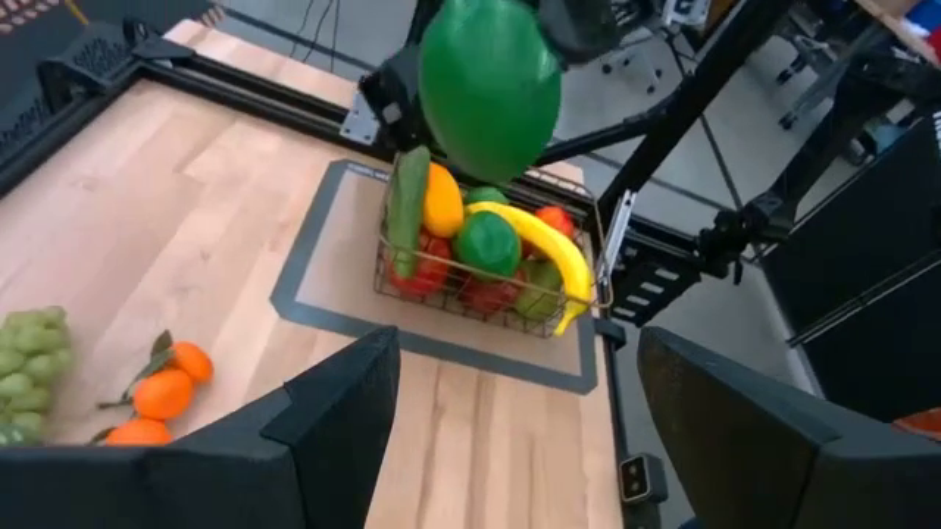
Question: what is distance of the green leaf at (165, 340) to the camera
Answer in m. Leave out the unit.
Answer: 0.430

Question: how far left-right is the green leaf at (165, 340) relative to the hand
Answer in m. Leave out the unit. Count right as positive.
Answer: -0.292

